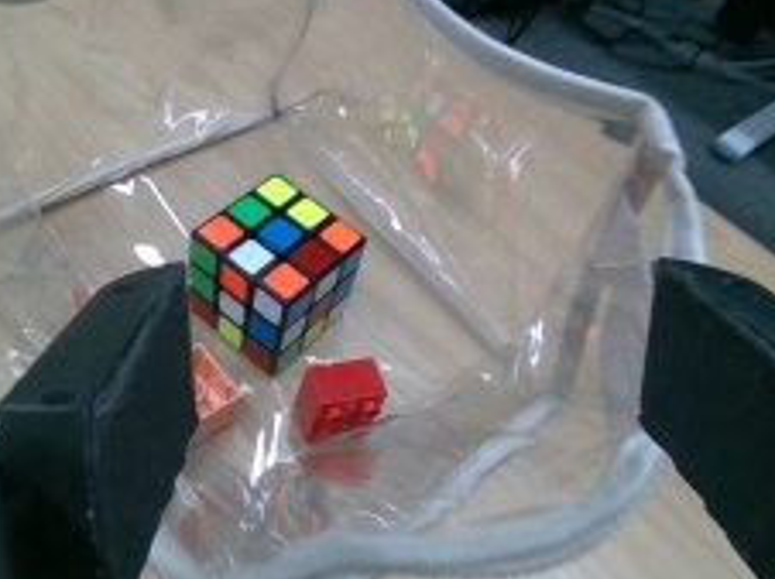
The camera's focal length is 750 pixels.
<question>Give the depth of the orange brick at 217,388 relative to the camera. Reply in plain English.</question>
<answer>Along the camera's viewing axis, the orange brick at 217,388 is 317 millimeters out.</answer>
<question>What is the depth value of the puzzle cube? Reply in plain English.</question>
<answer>From the lens, the puzzle cube is about 313 millimeters away.</answer>
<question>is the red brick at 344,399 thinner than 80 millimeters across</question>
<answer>Yes.</answer>
